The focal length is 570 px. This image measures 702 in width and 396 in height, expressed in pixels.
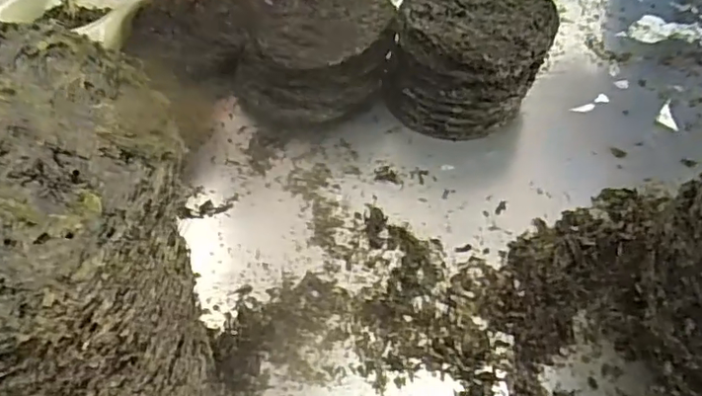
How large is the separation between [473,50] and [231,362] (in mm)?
474

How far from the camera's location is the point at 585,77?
2.964 feet

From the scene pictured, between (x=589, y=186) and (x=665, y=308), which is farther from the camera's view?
(x=589, y=186)

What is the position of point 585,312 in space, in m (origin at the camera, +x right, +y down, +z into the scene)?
(0.269, 0.132, 0.678)

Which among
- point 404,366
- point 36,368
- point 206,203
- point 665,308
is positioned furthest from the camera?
point 206,203

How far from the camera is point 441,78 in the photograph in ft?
2.529

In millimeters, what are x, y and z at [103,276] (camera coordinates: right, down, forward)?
(-120, 38, 269)

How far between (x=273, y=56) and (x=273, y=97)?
0.189 feet

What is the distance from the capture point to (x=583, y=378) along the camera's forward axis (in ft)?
2.084

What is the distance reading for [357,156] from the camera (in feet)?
2.669

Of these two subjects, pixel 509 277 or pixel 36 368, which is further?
pixel 509 277

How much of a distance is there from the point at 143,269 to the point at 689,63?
0.918m

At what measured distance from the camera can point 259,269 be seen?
710mm

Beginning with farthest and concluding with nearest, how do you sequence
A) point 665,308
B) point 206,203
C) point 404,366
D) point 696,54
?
point 696,54 > point 206,203 > point 404,366 > point 665,308

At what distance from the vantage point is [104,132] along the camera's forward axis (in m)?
0.307

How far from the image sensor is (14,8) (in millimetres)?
947

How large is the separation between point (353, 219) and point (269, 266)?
12.7cm

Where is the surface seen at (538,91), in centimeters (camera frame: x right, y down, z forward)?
(28.5, -16.3, 88.8)

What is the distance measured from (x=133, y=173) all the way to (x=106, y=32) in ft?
2.333

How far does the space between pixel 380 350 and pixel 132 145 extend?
0.427 m

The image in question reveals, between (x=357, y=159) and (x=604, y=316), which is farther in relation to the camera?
(x=357, y=159)

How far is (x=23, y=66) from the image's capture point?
12.78 inches

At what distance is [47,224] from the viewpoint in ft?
0.894
